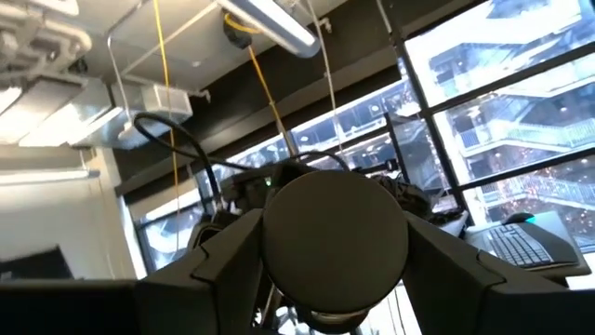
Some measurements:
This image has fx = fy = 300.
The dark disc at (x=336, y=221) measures 4.4cm across.
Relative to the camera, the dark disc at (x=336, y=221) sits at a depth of 9.3cm.
